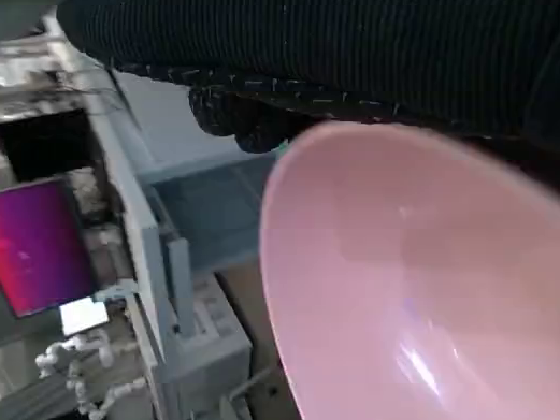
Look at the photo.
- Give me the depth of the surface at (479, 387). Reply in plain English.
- The depth is 0.157 m.
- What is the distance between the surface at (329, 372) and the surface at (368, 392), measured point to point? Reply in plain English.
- Just about 0.017 m.
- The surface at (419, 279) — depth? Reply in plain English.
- About 0.162 m.
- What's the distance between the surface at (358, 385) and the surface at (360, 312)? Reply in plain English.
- Around 0.030 m.
